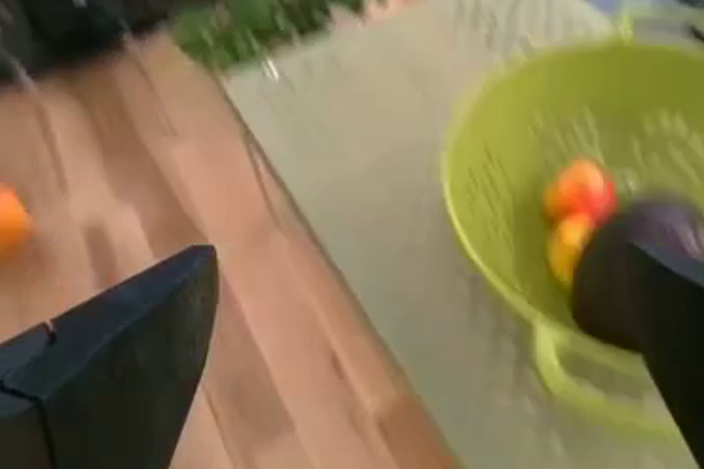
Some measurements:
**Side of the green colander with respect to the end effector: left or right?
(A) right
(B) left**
A

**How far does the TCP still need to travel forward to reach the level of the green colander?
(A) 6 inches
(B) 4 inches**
A

